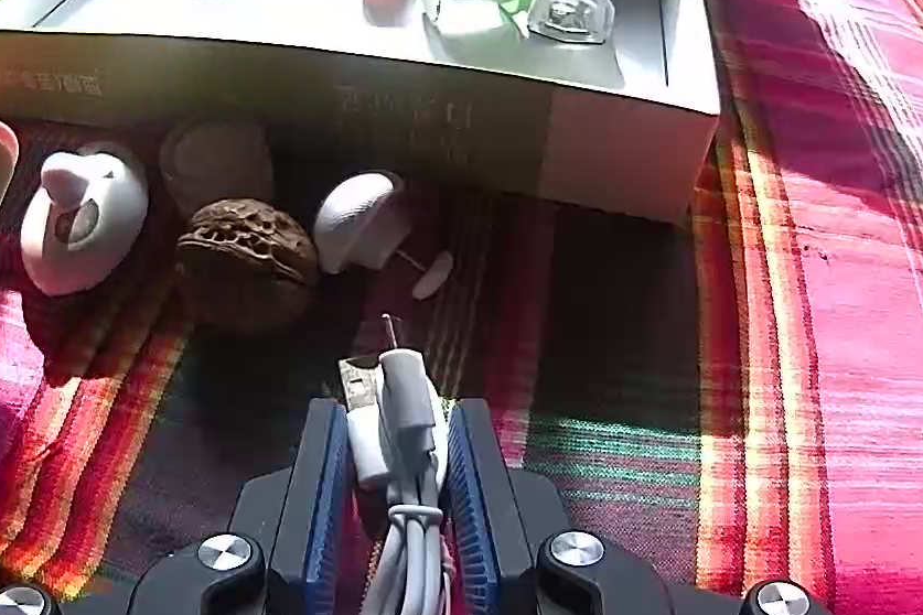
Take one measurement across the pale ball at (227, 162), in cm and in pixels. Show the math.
Physical size ≈ 2.7 cm
Edge pixels: (162, 176), (271, 154)
Size in the image = √((271 − 162)² + (176 − 154)²) = 111 px
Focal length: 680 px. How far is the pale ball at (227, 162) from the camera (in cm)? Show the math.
Distance = focal length × physical size ÷ size in the image = 680 × 2.7 ÷ 111 = 16.5 cm
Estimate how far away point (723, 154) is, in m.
0.175
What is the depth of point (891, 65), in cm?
20.7
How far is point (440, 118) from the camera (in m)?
0.151
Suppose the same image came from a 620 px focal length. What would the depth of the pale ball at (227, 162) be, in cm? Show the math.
Distance = focal length × physical size ÷ size in the image = 620 × 2.7 ÷ 111 = 15.1 cm
